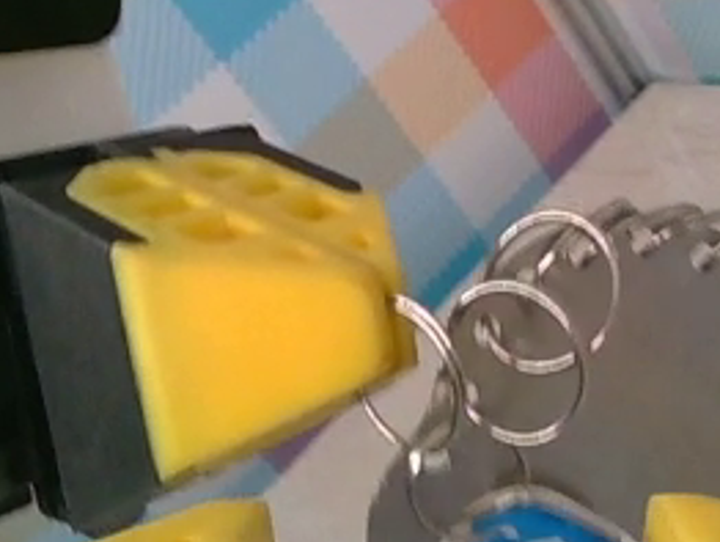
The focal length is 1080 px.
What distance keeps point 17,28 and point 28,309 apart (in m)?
0.05

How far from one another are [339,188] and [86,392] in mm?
53

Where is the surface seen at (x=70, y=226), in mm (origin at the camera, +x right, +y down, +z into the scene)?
(-43, -7, 165)

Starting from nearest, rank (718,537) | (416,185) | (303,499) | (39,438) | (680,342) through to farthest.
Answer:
(718,537) < (680,342) < (39,438) < (303,499) < (416,185)

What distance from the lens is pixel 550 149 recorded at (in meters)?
0.98

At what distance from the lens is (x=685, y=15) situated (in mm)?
857

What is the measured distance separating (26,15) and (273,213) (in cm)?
6.3

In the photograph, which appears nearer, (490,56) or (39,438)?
(39,438)

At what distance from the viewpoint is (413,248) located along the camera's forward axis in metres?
0.93

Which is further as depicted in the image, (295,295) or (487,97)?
(487,97)

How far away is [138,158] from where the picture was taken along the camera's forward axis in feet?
0.66

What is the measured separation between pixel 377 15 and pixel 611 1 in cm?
21.7

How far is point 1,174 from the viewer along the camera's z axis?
19.7 cm

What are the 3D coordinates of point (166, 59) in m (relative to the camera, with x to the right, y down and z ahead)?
(-0.143, -0.158, 0.800)

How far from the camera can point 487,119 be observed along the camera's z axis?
0.94m

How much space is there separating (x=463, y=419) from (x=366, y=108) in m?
0.74

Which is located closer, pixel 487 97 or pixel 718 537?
pixel 718 537

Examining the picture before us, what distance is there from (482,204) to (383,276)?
803 millimetres

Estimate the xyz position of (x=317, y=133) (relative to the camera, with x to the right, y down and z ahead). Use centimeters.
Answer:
(-3.3, -11.1, 86.5)

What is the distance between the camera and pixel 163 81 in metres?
0.80

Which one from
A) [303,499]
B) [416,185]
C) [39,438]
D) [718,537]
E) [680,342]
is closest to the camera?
[718,537]

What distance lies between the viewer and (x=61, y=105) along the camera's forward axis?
0.21m

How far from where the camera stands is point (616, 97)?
3.221ft
